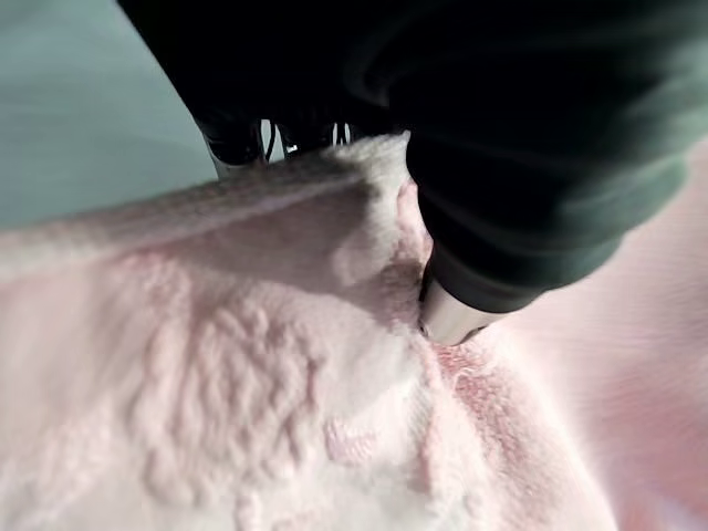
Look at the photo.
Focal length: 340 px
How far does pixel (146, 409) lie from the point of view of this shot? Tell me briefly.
Estimated at 4.5 inches.

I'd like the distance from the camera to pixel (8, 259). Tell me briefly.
Depth: 4.8 inches.

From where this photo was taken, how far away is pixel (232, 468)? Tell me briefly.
4.4 inches or so.

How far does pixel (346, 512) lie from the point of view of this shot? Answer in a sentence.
It's 4.5 inches away.

